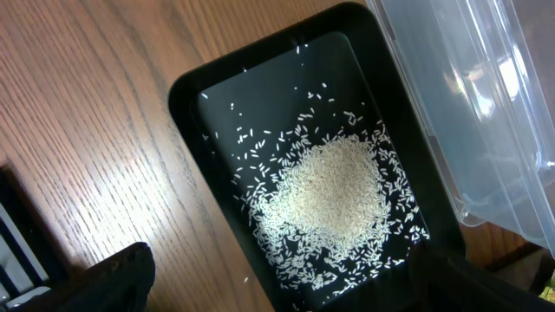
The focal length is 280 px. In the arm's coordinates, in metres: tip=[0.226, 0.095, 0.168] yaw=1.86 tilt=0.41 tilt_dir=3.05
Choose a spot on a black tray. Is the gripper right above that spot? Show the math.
Black tray: pixel (340, 31)
Where the gripper would land: (248, 178)
Gap right in the picture ≈ 0.085 m
Gap up in the picture ≈ 0.139 m
Picture right, in the arm's axes = (cos(yaw), sin(yaw)) = (cos(1.86), sin(1.86)) = (-0.285, 0.958)
Picture up, in the arm's axes = (-sin(yaw), cos(yaw)) = (-0.958, -0.285)
Move = gap right × picture right + gap up × picture up = 0.085 × (-0.285, 0.958) + 0.139 × (-0.958, -0.285) = (-0.157, 0.042) m
New position = tip + move = (0.226, 0.095) + (-0.157, 0.042) = (0.069, 0.137) m
Length of the move = √((-0.157)² + 0.042²) = 0.163 m
Lined up (within 0.02 m)? 0.163 ≥ 0.02, so no
